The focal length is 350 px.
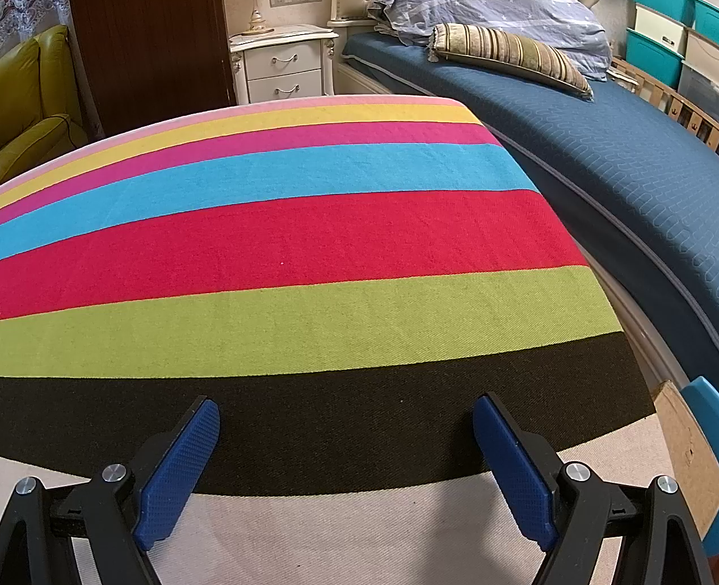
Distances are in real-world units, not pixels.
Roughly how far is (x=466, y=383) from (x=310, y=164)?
0.153 m

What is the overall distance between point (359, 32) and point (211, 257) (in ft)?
5.669

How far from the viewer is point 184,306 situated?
0.434ft

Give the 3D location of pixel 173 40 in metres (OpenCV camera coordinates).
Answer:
(-0.318, -0.447, 0.428)

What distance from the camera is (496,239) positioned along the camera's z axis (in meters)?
0.161

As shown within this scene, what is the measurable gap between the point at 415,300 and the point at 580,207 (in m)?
0.658

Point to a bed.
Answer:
[646,178]

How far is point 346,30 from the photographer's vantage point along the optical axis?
4.442 ft

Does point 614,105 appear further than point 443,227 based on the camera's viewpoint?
Yes

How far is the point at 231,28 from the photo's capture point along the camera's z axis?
49.90 inches

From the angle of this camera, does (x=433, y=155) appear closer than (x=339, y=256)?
No

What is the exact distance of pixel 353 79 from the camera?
4.505 ft

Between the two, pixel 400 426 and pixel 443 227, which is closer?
pixel 400 426

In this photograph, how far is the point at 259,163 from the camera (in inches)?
7.95

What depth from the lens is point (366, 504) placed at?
0.088m

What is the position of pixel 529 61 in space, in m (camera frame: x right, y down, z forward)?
(0.554, -0.752, 0.850)

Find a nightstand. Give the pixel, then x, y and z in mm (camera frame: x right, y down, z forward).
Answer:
(282, 62), at (-317, -992, 1242)

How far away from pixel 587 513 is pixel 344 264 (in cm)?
12.5

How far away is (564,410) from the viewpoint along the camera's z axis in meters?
0.106

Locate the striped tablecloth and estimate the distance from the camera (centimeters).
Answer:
[254,252], 15.2 centimeters
